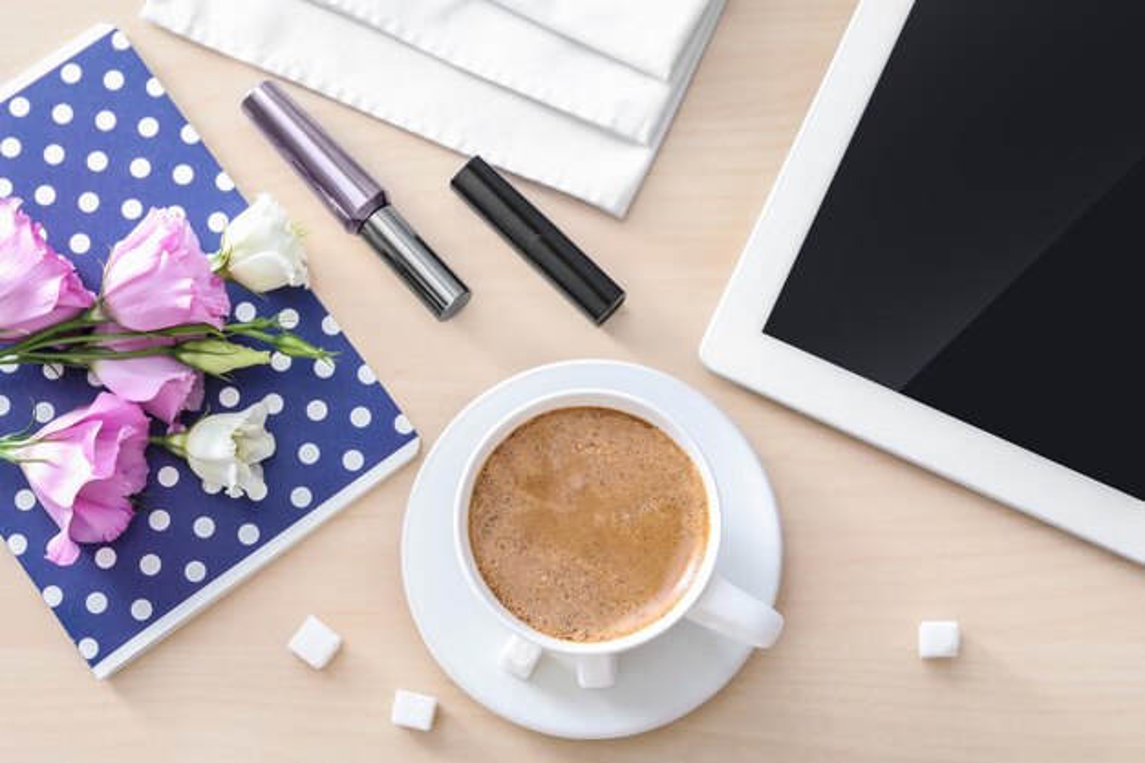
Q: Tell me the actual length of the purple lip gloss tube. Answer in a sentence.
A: I make the purple lip gloss tube about 4.7 inches.
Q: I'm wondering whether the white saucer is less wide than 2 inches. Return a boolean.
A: false
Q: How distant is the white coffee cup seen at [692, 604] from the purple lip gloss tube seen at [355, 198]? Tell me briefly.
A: Close to 8.2 inches.
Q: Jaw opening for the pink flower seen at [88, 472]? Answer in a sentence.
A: It measures about 1.9 inches.
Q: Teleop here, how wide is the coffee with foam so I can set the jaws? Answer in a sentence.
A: It's about 3.4 inches across.
